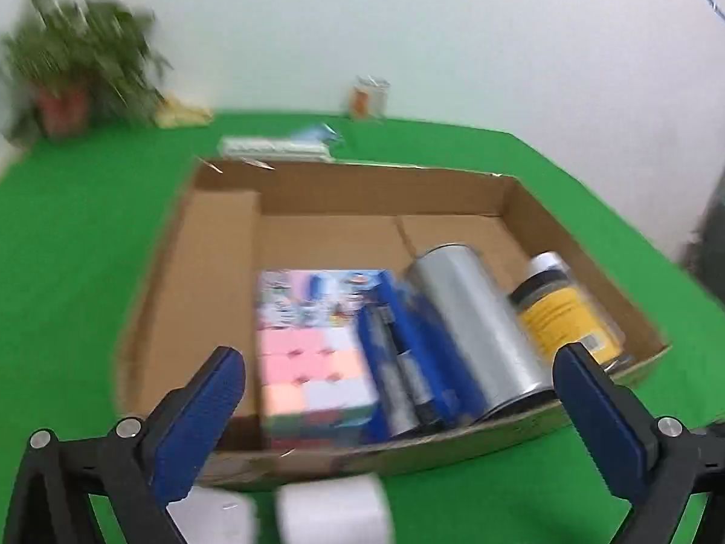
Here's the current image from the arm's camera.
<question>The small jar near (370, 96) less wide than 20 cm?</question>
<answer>Yes.</answer>
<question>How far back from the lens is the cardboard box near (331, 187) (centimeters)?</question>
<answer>47.2</answer>
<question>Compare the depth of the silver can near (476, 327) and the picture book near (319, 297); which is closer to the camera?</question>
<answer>silver can</answer>
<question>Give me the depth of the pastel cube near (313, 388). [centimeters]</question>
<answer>18.2</answer>
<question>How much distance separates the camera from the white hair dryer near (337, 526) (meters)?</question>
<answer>0.156</answer>
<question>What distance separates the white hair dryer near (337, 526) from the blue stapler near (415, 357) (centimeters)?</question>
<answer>12.9</answer>
